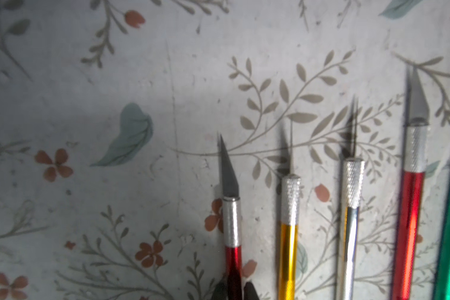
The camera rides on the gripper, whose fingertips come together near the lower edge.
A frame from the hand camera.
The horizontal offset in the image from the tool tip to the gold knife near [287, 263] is 1.0 in right.
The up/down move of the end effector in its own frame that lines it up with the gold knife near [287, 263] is 0.5 in up.
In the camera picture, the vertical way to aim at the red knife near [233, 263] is up.
